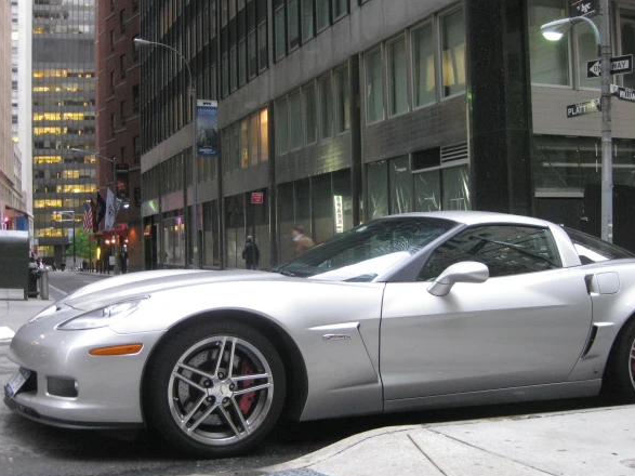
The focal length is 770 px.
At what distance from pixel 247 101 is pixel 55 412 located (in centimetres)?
3140

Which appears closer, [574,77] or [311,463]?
[311,463]

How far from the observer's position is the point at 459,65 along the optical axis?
61.2 ft

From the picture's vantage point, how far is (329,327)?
4.39m

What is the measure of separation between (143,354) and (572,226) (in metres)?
15.3

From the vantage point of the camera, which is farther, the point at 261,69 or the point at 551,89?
the point at 261,69

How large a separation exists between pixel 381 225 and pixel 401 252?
71 centimetres

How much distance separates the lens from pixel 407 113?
69.2 feet

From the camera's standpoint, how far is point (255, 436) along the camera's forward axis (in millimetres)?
4277

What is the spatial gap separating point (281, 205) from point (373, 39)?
971 cm

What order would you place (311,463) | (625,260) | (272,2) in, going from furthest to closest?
(272,2), (625,260), (311,463)

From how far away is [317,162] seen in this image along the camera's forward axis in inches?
1063

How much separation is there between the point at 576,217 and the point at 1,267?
13186 millimetres

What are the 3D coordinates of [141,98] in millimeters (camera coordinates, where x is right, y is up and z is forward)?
(-14237, 11239, 62730)

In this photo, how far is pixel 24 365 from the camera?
4353 mm

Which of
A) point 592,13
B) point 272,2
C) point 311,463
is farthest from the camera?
point 272,2

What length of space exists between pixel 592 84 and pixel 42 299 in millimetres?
14313

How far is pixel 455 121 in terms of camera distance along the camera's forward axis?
61.0 ft

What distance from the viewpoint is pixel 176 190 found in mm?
48654

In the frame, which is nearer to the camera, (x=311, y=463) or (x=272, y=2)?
(x=311, y=463)

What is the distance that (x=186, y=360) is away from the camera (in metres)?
4.16

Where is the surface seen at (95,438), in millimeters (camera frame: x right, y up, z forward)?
(-1316, -1192, 4645)

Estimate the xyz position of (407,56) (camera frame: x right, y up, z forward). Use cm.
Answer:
(247, 498, 2106)
